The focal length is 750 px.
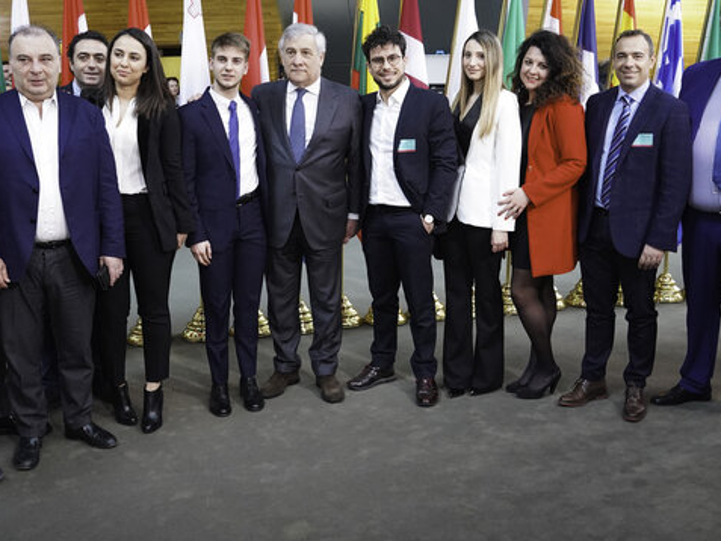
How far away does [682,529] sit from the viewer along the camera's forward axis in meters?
2.29

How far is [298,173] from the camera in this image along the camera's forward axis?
3.19 metres

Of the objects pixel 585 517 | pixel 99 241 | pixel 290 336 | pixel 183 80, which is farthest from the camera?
pixel 183 80

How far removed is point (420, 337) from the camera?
343 centimetres

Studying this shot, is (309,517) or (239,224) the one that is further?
(239,224)

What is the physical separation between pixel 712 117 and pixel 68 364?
2762 millimetres

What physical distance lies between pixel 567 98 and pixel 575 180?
345 mm

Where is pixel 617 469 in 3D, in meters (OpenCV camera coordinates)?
(0.92, 0.71, 2.71)

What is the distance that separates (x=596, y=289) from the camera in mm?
3290

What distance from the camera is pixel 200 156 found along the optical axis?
3.04 meters

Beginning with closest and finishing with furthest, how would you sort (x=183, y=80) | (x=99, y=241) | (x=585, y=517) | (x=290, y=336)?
1. (x=585, y=517)
2. (x=99, y=241)
3. (x=290, y=336)
4. (x=183, y=80)

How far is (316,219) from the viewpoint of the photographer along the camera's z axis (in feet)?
10.7

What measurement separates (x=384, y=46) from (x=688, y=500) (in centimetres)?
206

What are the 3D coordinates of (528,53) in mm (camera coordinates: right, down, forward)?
(716, -927, 3151)

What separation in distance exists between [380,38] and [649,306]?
1.63 metres

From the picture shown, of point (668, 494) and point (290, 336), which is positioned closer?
point (668, 494)

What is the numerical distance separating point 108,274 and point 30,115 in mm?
637

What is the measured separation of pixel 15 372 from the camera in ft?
9.04

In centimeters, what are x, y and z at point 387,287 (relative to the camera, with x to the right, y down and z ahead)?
(13, 8, 352)

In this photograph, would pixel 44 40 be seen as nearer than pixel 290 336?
Yes

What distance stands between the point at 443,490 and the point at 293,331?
1230 millimetres

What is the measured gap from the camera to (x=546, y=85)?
3147mm

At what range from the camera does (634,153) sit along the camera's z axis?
3009 mm
